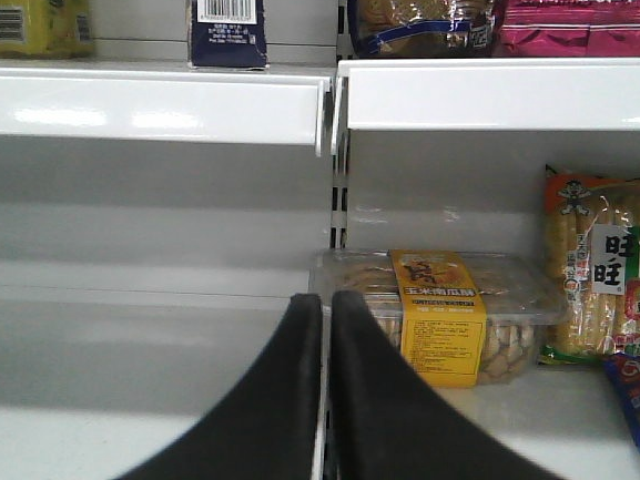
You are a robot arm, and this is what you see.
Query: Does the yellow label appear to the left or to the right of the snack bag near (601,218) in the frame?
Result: left
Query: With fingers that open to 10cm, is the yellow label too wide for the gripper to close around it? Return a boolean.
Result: false
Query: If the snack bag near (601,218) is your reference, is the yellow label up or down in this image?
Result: down
